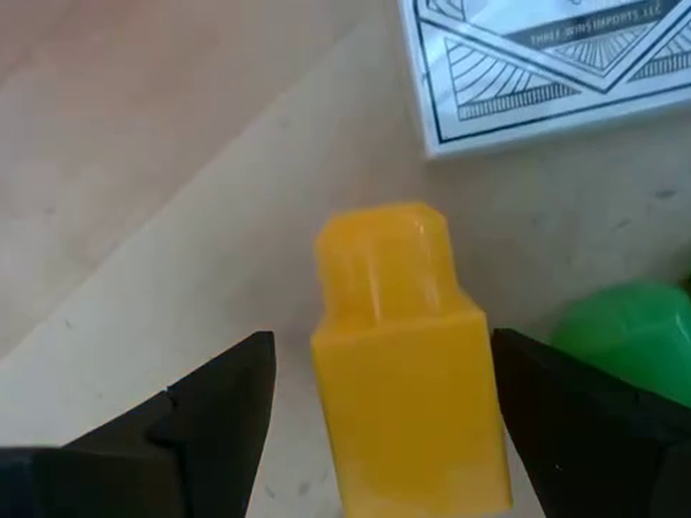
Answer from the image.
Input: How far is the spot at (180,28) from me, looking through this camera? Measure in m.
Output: 0.104
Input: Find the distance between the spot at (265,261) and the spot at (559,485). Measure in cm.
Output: 7.5
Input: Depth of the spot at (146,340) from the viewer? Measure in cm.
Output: 11.7
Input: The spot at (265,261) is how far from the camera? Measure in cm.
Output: 11.2
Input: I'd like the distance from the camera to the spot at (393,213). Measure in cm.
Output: 8.4
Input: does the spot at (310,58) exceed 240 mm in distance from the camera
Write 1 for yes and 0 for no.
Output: 0
